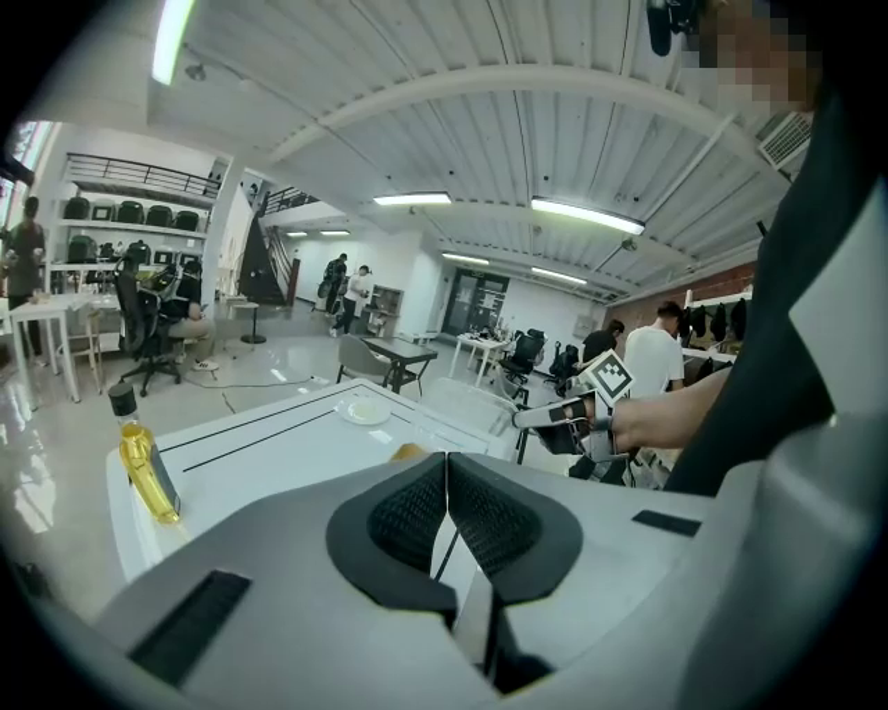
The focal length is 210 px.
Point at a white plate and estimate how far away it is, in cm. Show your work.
Location: (358, 411)
Opposite edges: (336, 411), (390, 411)
Size in the image = 390 - 336 = 54 px
Physical size ≈ 15.9 cm
Distance = focal length × physical size / size in the image = 210 × 15.9 / 54 = 61.8 cm
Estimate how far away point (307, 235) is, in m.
5.328
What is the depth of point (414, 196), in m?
2.458
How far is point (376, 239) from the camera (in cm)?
496.2
